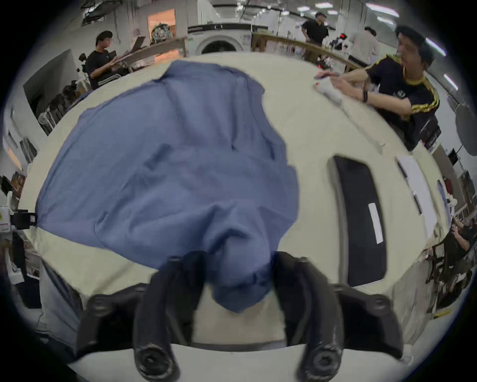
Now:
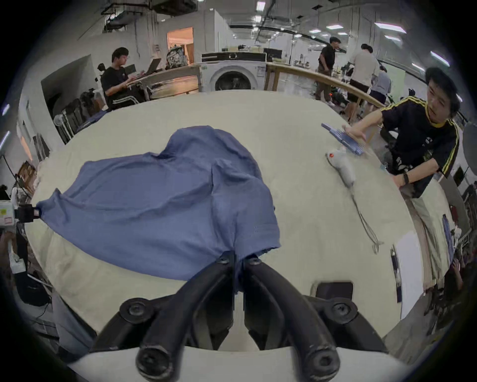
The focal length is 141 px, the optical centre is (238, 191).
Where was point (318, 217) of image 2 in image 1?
[314, 114]
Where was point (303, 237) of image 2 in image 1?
[303, 123]
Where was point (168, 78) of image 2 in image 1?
[153, 55]
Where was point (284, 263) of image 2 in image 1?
[289, 138]
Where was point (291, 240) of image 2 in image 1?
[291, 123]
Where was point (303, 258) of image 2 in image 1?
[308, 137]
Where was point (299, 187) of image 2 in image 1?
[290, 96]
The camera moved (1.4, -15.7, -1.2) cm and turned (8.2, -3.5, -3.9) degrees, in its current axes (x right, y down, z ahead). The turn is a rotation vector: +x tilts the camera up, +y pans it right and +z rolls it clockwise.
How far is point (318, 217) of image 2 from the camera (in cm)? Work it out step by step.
Match in image 1: (314, 114)
Lens distortion: too large to triangulate
Depth ≈ 24.4 cm
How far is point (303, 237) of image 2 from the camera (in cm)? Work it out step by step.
Match in image 1: (303, 123)
Lens distortion: too large to triangulate
Depth ≈ 22.2 cm
